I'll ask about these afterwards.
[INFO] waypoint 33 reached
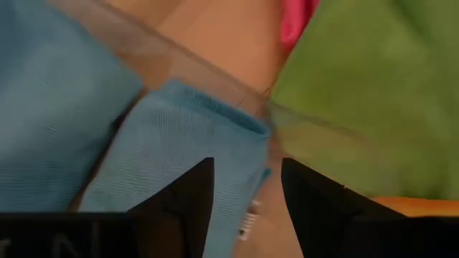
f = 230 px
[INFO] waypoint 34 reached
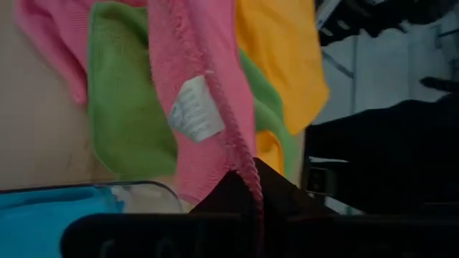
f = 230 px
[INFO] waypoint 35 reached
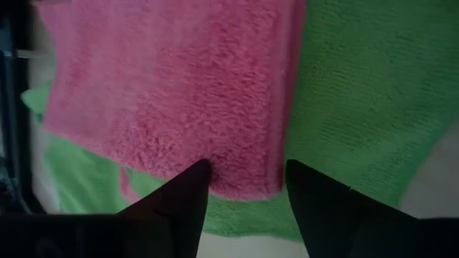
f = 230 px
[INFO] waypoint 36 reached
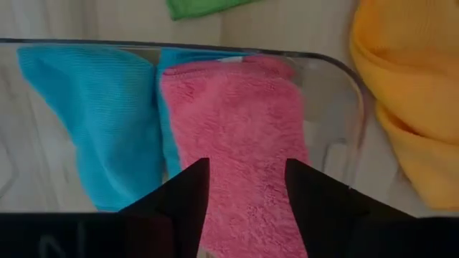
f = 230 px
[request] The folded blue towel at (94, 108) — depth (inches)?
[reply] Depth: 6.8 in.
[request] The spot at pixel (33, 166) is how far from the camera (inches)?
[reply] 10.7 in, roughly.
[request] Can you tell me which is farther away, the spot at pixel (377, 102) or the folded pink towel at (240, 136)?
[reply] My answer is the spot at pixel (377, 102).
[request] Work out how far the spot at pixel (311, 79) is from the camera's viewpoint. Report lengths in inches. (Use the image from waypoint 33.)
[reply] About 7.2 in from the camera.
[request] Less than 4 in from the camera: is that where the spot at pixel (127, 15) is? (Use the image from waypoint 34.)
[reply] No.
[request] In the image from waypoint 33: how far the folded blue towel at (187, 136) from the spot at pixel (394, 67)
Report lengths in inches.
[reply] Looks like 6.1 in.
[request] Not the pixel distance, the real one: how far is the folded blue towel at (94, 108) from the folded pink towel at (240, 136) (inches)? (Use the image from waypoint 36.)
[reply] Somewhere around 4.5 in.
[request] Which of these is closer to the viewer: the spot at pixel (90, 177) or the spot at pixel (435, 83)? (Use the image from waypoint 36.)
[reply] I'd say the spot at pixel (435, 83).
